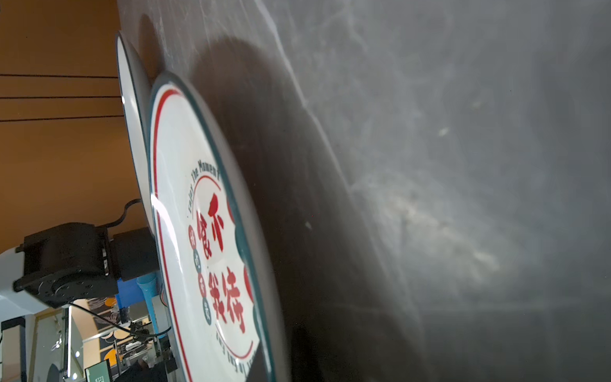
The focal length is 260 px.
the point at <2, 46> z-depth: 0.380 meters.
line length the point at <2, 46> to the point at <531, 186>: 0.652 meters.
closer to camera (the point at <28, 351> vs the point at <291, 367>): The point at <291, 367>.
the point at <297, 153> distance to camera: 0.081 meters.
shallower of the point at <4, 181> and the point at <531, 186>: The point at <531, 186>.
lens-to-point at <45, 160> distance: 0.485 meters.
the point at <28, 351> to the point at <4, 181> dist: 0.352 meters.
